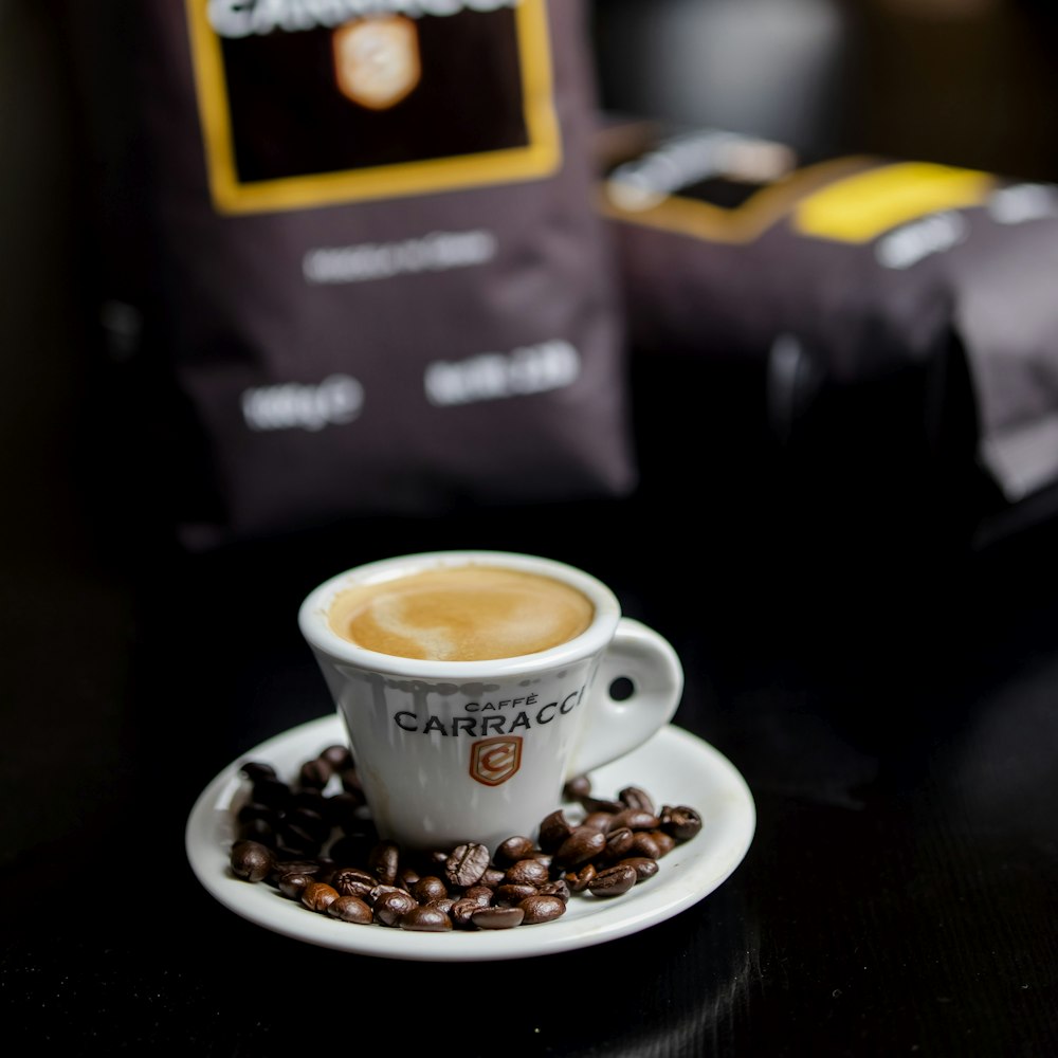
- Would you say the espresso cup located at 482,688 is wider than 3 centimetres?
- Yes.
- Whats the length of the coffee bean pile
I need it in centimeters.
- 10 centimetres.
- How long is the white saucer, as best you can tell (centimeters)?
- 12 centimetres.
